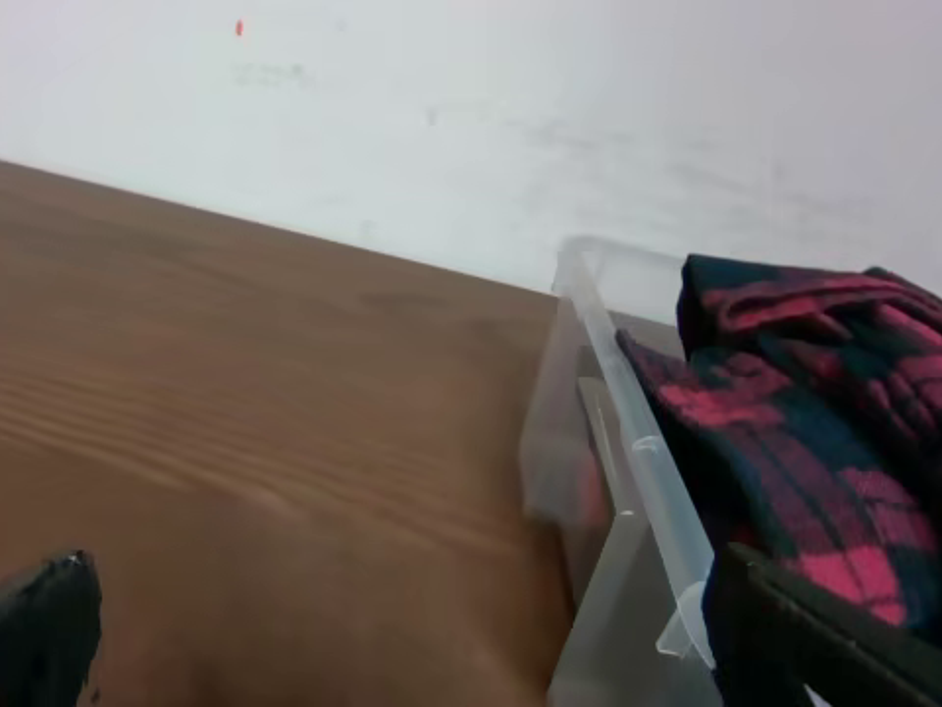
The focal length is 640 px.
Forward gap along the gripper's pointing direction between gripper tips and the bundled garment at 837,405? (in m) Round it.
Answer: 0.12
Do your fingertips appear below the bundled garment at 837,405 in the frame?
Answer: yes
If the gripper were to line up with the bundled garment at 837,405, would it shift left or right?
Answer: right
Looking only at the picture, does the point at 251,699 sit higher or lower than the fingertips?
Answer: lower
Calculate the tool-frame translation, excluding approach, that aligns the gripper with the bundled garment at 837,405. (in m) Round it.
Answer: 0.16 right; 0.04 down
